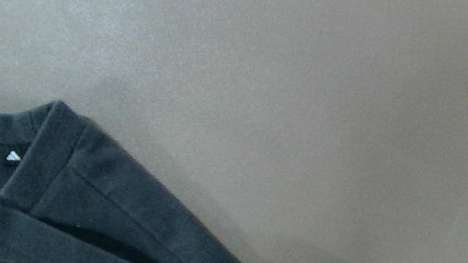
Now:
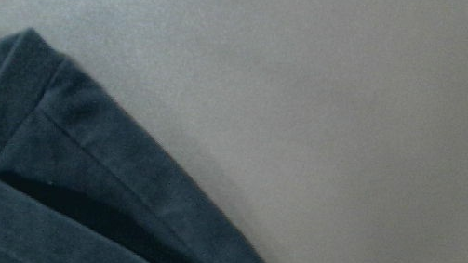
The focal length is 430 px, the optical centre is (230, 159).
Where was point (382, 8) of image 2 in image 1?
[344, 72]
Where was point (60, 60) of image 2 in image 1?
[85, 125]
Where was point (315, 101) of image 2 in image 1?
[294, 149]
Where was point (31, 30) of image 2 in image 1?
[60, 101]
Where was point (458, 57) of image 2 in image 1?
[407, 109]
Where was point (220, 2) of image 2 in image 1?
[212, 71]
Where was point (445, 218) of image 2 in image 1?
[404, 242]
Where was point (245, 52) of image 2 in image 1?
[234, 111]
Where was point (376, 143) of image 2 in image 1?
[345, 182]
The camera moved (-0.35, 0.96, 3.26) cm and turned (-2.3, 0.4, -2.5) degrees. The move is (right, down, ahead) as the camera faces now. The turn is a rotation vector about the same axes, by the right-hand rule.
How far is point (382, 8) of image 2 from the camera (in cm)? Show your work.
Match in image 1: (344, 72)
Lens distortion: small
Corrected for the turn = (344, 72) rotated by (2.3, -0.4, 2.5) degrees = (346, 59)
Shift in y = 59 − 8 = 51 px
Pixels from centre = 59 − 159 = -100 px
Depth = (focal length × move down − pixels from centre × move ahead) ÷ shift = (430 × 0.96 − (-100) × 3.26) ÷ 51 = (412.8 − (-326)) ÷ 51 = 738.8 ÷ 51 = 14.5 cm
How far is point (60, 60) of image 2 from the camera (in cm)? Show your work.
Match in image 1: (85, 125)
Lens distortion: small
Corrected for the turn = (85, 125) rotated by (2.3, -0.4, 2.5) degrees = (83, 101)
Shift in y = 101 − 60 = 41 px
Pixels from centre = 101 − 159 = -58 px
Depth = (focal length × move down − pixels from centre × move ahead) ÷ shift = (430 × 0.96 − (-58) × 3.26) ÷ 41 = (412.8 − (-189.08)) ÷ 41 = 601.88 ÷ 41 = 14.7 cm
